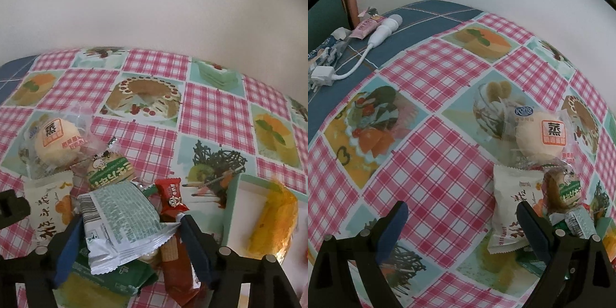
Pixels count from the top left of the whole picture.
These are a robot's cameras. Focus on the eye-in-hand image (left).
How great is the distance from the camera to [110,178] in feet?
0.528

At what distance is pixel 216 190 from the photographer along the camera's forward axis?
18.5cm

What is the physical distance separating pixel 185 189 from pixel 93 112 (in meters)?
0.168

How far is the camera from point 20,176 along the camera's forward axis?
0.561ft

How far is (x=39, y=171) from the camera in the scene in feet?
0.582

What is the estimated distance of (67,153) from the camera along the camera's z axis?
157mm

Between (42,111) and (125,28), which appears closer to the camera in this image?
(42,111)

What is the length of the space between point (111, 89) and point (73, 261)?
10.26 inches

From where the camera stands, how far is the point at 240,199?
0.177m

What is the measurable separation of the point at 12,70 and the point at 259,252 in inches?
26.99

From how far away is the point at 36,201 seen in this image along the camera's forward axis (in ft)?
0.466

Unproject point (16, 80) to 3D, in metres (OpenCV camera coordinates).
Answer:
(-0.341, -0.205, 0.304)

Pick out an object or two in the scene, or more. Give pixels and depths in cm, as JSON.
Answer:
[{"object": "yellow-orange pack", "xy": [272, 225], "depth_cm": 12.8}, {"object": "silver-green packet", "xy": [125, 220], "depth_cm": 10.5}, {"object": "round green-label biscuit", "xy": [111, 170], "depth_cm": 16.6}, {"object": "white pastry pack", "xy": [53, 206], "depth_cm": 14.0}, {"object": "red wafer bar", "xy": [177, 278], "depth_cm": 10.0}, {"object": "checked tablecloth", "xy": [147, 145], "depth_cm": 21.1}]

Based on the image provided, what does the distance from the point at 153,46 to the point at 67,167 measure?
33.5cm

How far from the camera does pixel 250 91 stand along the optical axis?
290 mm

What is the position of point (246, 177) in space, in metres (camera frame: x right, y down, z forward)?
(0.102, 0.024, 0.166)

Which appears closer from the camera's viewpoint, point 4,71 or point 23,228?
point 23,228

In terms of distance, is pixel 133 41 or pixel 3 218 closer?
pixel 3 218
